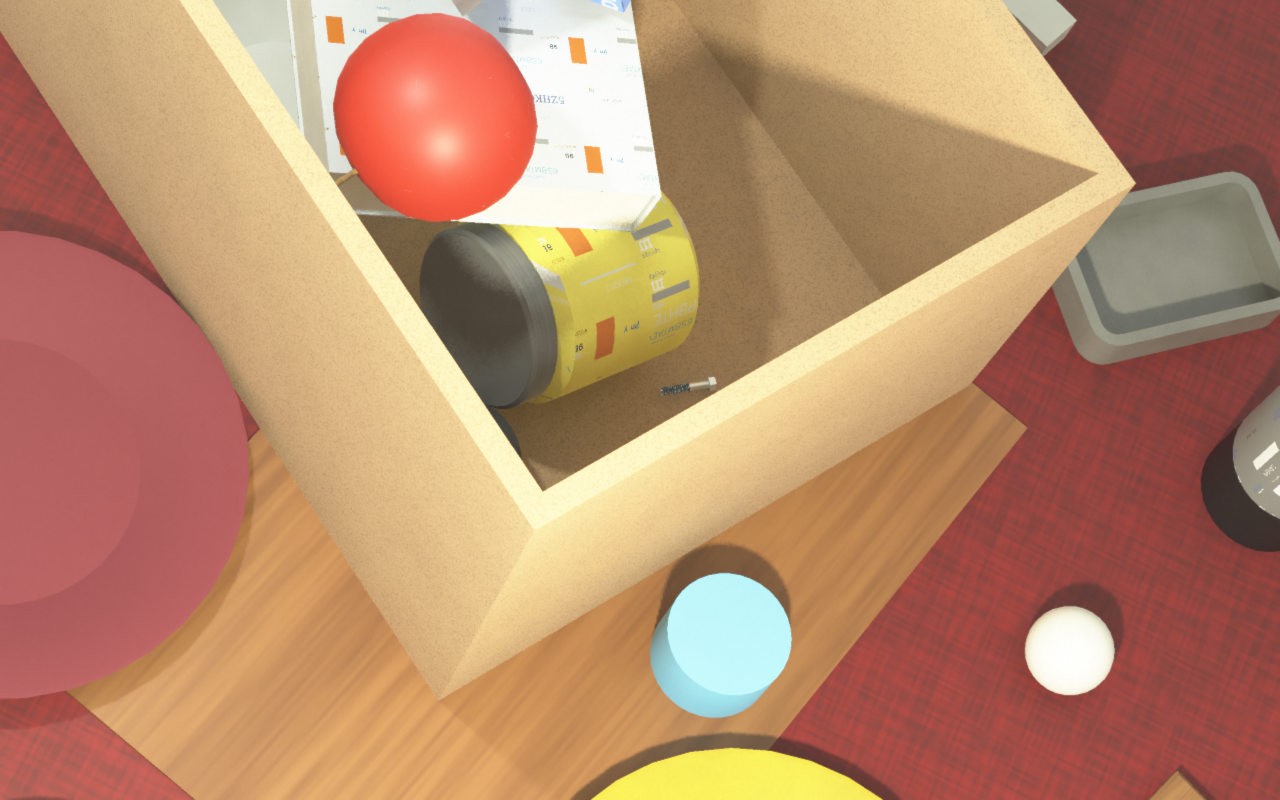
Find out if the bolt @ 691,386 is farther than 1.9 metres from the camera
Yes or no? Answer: No
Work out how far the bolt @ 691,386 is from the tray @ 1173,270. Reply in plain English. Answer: The distance separating the bolt @ 691,386 and the tray @ 1173,270 is roughly 0.26 metres.
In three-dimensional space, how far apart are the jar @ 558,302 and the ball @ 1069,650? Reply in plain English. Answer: The segment joining the jar @ 558,302 and the ball @ 1069,650 has a length of 0.28 metres.
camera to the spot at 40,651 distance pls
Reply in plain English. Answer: In camera coordinates, the spot at 40,651 has a depth of 1.37 metres.
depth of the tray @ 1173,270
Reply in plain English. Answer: Relative to the camera, the tray @ 1173,270 sits at a depth of 1.58 metres.
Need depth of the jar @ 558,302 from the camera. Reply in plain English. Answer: From the lens, the jar @ 558,302 is about 1.39 metres away.
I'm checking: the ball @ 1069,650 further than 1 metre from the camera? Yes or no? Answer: Yes
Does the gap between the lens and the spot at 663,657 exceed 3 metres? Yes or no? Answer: No
